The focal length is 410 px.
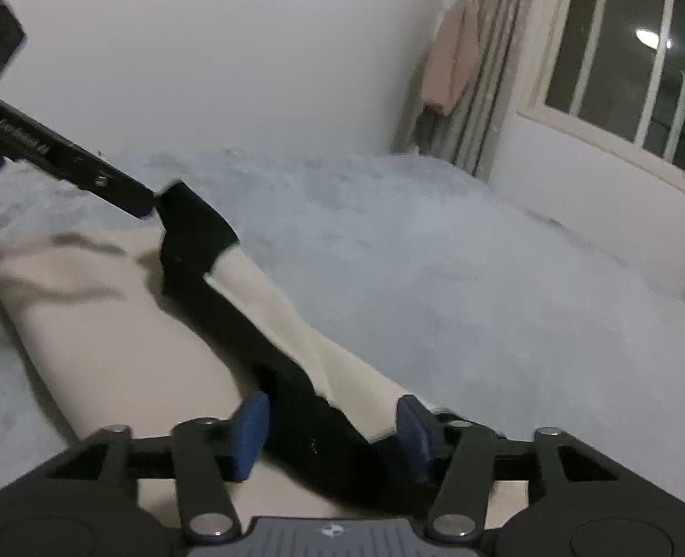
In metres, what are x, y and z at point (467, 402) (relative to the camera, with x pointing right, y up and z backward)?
(0.087, -0.085, -0.268)

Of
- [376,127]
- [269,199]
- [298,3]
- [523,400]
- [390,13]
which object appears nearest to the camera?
[523,400]

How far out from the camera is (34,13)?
0.69 meters

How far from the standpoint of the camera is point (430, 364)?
0.30 meters

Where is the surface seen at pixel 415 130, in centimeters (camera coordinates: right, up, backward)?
(44.3, 90.3, -237.6)

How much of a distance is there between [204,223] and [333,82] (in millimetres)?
1815

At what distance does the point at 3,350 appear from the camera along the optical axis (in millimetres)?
179

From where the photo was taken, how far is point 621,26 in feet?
5.87

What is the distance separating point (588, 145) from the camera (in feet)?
6.68

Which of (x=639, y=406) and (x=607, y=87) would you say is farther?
(x=607, y=87)

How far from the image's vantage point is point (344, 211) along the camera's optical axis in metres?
0.59

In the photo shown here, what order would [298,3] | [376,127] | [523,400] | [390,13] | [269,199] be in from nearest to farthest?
[523,400] → [269,199] → [298,3] → [390,13] → [376,127]

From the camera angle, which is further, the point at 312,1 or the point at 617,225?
the point at 617,225

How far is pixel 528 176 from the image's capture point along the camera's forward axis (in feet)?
7.47

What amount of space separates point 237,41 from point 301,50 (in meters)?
0.36

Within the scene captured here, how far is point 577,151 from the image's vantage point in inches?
82.10

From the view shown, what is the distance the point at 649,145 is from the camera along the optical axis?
1.91 metres

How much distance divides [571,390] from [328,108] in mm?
1860

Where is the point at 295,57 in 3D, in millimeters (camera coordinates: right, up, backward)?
(-193, 944, -1573)

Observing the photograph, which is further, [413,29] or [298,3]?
[413,29]

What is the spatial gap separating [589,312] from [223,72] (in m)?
1.39

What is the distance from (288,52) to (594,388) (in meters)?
1.66

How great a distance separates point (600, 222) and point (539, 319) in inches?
83.79
